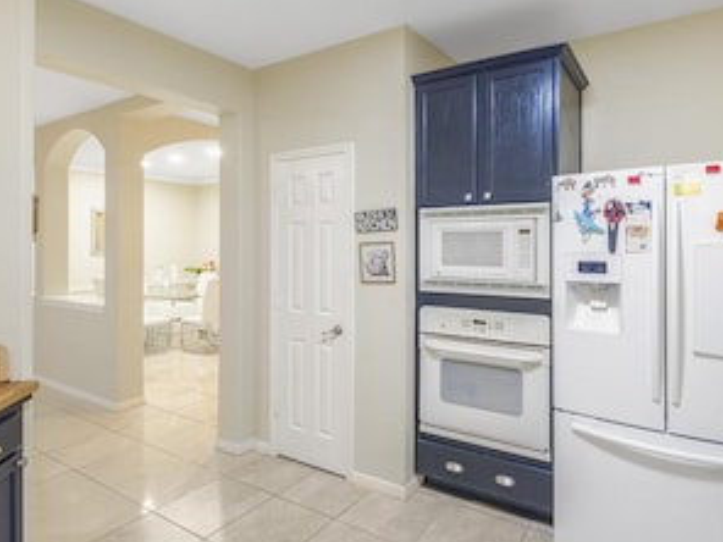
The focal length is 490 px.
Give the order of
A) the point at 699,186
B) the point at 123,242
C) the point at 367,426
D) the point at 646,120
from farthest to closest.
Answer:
the point at 123,242, the point at 367,426, the point at 646,120, the point at 699,186

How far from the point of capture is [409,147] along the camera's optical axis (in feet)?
8.76

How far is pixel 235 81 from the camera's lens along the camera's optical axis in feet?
10.8

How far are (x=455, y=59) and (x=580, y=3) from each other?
36.8 inches

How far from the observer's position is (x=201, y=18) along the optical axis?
268 cm

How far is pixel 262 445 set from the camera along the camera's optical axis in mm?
3493

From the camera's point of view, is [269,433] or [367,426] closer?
[367,426]

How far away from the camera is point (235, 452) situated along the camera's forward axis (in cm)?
348

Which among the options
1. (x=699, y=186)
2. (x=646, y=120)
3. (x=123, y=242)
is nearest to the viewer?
(x=699, y=186)

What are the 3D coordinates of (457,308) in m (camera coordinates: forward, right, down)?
(2.56, 0.55, 0.19)

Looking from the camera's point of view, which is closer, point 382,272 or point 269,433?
point 382,272

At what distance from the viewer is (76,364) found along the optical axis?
15.4ft

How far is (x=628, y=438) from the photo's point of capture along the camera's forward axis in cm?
187

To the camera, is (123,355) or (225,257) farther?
(123,355)

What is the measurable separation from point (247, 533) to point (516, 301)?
1729 millimetres

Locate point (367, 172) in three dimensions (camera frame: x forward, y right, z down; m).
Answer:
(2.83, 0.08, -0.59)

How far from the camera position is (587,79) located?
8.52ft

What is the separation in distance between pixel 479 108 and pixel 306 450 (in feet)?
7.66

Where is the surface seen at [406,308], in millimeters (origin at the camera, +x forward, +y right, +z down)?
(2719, 296, 198)

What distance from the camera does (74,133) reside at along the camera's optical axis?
4595 millimetres

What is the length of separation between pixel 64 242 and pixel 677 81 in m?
5.25

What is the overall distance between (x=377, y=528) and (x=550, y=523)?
87 centimetres

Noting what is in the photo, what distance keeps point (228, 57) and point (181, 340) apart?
4.95 m
